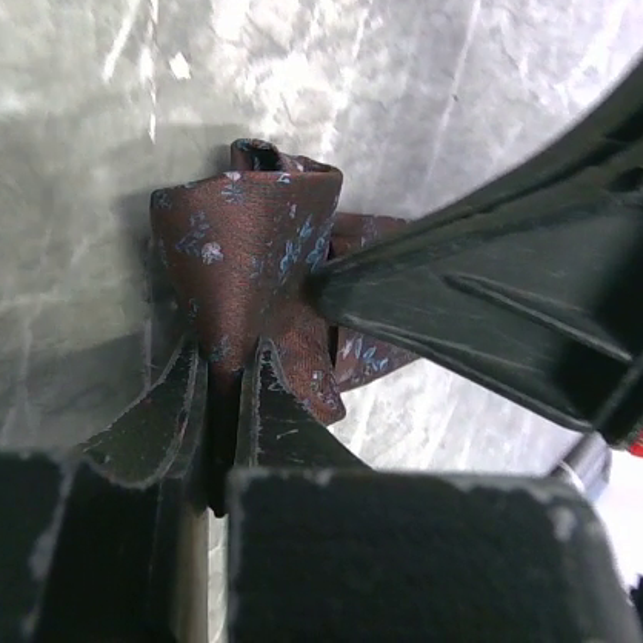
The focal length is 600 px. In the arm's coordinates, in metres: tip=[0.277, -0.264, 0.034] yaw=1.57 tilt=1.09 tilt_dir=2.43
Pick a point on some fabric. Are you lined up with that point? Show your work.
Fabric: pixel (242, 234)
Spot straight below the gripper: (175, 335)
Offset right in the image: about -0.014 m (measured in the arm's xy plane; from this camera angle, the point appears right of the landing spot)
Offset up in the image: about 0.030 m
Image right, in the arm's axes = (cos(yaw), sin(yaw)) = (cos(1.57), sin(1.57)) = (0.001, 1.000)
Image up, in the arm's axes = (-sin(yaw), cos(yaw)) = (-1.000, 0.001)
Move = offset right * image right + offset up * image up = -0.014 * (0.001, 1.000) + 0.030 * (-1.000, 0.001) = (-0.030, -0.014) m
Goal = tip + move = (0.277, -0.264) + (-0.030, -0.014) = (0.247, -0.278) m
Distance to move = sqrt((-0.030)^2 + (-0.014)^2) = 0.033 m
Lined up (within 0.02 m)? 0.033 >= 0.02, so no
